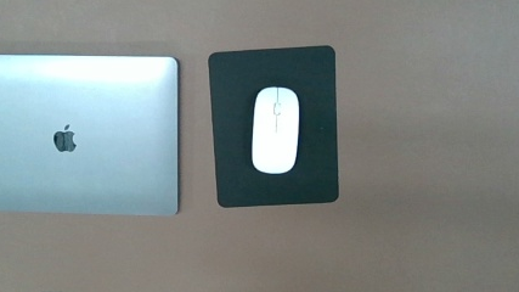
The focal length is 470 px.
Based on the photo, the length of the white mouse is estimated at 11 cm.
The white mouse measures 6 cm across.
